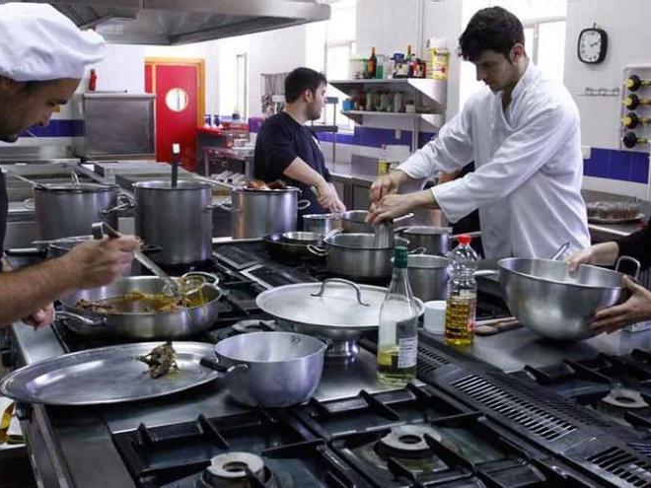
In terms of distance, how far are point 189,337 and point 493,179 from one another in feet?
4.01

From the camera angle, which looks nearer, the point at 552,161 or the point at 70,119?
the point at 552,161

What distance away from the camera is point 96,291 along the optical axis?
6.57 ft

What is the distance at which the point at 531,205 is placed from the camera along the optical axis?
2.69m

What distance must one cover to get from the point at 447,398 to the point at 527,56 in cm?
167

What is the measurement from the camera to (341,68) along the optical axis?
29.2ft

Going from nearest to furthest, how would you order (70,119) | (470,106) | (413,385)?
(413,385) → (470,106) → (70,119)

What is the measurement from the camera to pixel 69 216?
2.80 meters

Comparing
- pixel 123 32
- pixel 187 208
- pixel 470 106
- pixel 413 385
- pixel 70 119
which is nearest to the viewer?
pixel 413 385

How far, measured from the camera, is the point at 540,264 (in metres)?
2.01

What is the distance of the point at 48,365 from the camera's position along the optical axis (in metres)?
1.58

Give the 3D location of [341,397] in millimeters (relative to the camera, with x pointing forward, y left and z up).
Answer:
(1479, -31, -291)

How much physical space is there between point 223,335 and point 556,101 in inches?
56.6

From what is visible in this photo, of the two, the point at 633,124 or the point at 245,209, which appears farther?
the point at 633,124

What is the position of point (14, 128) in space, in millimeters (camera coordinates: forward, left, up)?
(1521, 597, 222)

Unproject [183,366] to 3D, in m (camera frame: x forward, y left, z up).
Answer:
(1.62, 0.29, -0.25)

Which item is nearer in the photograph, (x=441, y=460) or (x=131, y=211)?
(x=441, y=460)

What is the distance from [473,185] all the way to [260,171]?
5.61 ft

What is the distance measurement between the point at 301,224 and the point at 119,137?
4260mm

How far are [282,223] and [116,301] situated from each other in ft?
3.67

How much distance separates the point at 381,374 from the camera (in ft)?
5.15

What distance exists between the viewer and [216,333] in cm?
185

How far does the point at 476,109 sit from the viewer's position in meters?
2.91
